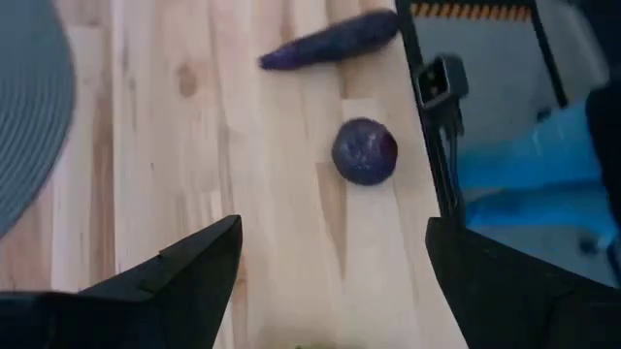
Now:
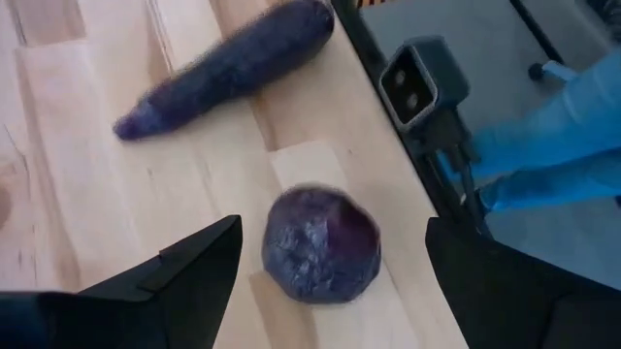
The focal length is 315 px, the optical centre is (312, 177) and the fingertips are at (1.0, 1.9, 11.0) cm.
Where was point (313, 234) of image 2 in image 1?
[368, 140]
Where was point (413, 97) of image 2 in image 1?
[435, 88]
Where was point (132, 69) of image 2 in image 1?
[270, 29]
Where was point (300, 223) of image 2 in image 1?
[360, 134]
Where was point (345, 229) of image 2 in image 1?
[384, 142]
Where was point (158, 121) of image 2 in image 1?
[286, 63]
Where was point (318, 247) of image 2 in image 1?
[368, 147]
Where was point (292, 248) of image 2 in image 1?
[354, 145]
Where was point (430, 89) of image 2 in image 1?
[446, 85]
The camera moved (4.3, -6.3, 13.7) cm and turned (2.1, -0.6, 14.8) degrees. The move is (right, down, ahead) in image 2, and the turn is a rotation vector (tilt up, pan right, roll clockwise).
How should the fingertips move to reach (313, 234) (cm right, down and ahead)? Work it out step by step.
In image 1: (368, 140)
Lens distortion: small
Corrected for the turn = (368, 140) rotated by (-2.1, 0.6, -14.8) degrees = (361, 138)
Shift in y = 138 - 234 = -96 px
Pixels from centre = 138 - 177 = -39 px
Depth = (focal length * move down - pixels from centre * move ahead) / shift = (315 * (-6.3) - (-39) * 13.7) / (-96) = (-1984.5 - (-534.3)) / (-96) = -1450.2 / (-96) = 15.1 cm
Right of the camera = (x - centre x) * depth / focal length = (313 - 312) * 15.1 / 315 = 0.0 cm
Down from the camera = (y - centre y) * depth / focal length = (234 - 177) * 15.1 / 315 = 2.7 cm
Offset = (right, down, depth) - fingertips = (0.0, 2.7, 15.1) - (1.0, 1.9, 11.0) = (-1.0, 0.8, 4.1) cm
Between the fingers? no
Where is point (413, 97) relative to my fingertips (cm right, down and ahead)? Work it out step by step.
In image 1: (435, 88)
Lens distortion: small
Corrected for the turn = (435, 88) rotated by (-2.1, 0.6, -14.8) degrees = (412, 71)
Shift in y = 71 - 97 = -26 px
Pixels from centre = 71 - 177 = -106 px
Depth = (focal length * move down - pixels from centre * move ahead) / shift = (315 * (-6.3) - (-106) * 13.7) / (-26) = (-1984.5 - (-1452.2)) / (-26) = -532.3 / (-26) = 20.5 cm
Right of the camera = (x - centre x) * depth / focal length = (413 - 312) * 20.5 / 315 = 6.6 cm
Down from the camera = (y - centre y) * depth / focal length = (97 - 177) * 20.5 / 315 = -5.2 cm
Offset = (right, down, depth) - fingertips = (6.6, -5.2, 20.5) - (1.0, 1.9, 11.0) = (5.6, -7.1, 9.5) cm
Between the fingers? no
